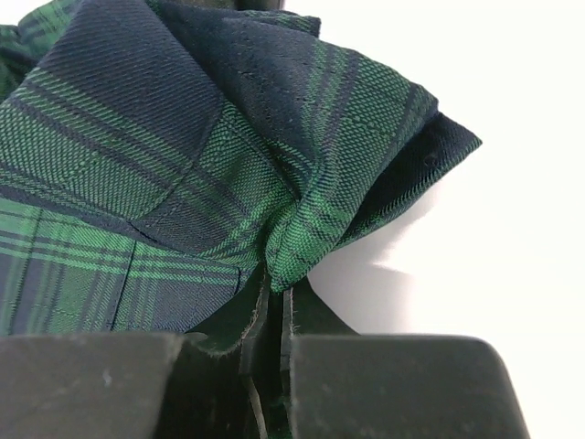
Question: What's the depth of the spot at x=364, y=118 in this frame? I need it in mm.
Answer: 96 mm

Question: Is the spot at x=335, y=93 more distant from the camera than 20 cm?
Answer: no

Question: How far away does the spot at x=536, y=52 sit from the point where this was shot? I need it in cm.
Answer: 11.5 cm

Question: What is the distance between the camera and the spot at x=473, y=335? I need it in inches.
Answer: 5.1 in

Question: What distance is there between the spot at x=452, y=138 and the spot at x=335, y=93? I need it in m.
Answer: 0.039 m

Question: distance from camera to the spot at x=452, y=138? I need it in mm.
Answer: 107 mm

